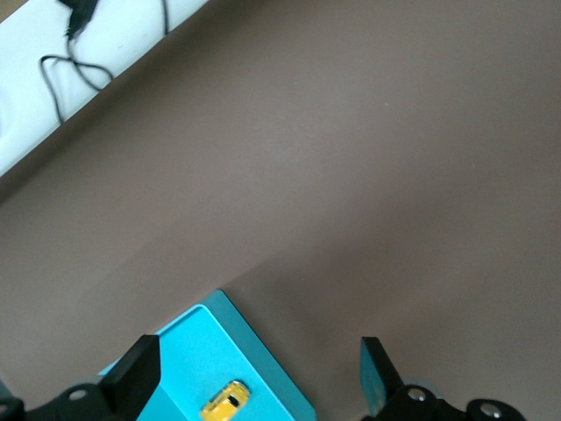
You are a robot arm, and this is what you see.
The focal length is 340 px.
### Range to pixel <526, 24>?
20.4 inches

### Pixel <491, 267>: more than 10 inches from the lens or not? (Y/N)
Y

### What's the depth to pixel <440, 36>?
20.9 inches

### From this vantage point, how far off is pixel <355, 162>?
22.4 inches

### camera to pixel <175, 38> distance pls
22.4 inches

